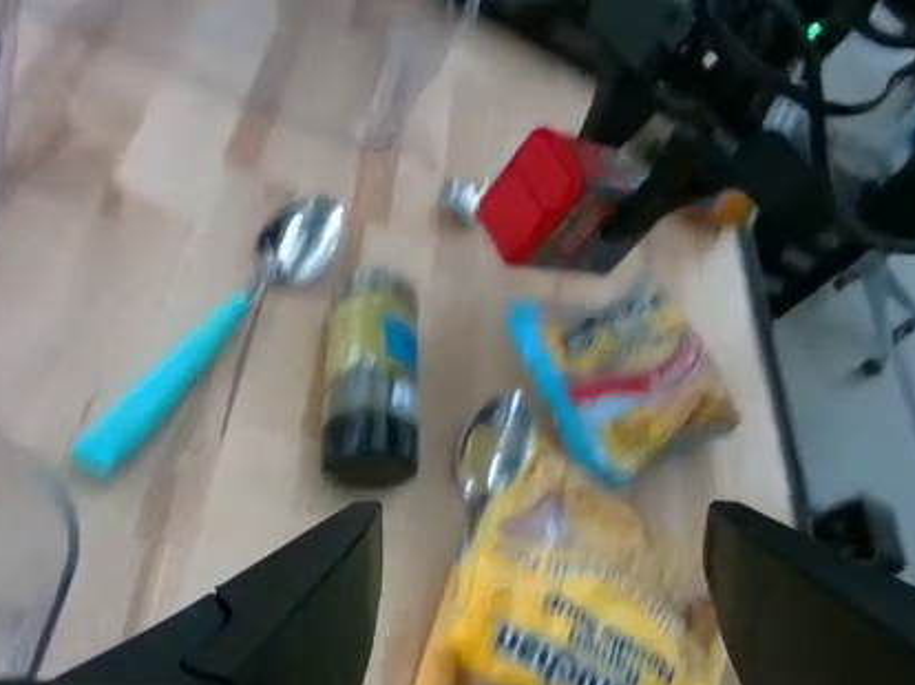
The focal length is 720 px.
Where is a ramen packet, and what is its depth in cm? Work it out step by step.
Pixel: (580, 619)
Edges: (473, 538), (718, 676)
Size in pixels = √((718 − 473)² + (676 − 538)²) = 281 px
True size ≈ 13.3 cm
Distance from the camera = focal length × true size ÷ size in pixels = 720 × 13.3 ÷ 281 = 34.1 cm
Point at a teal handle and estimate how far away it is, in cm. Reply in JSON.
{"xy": [122, 429], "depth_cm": 28.9}
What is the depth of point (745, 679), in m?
0.09
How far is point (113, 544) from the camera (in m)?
0.28
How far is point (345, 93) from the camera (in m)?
0.48
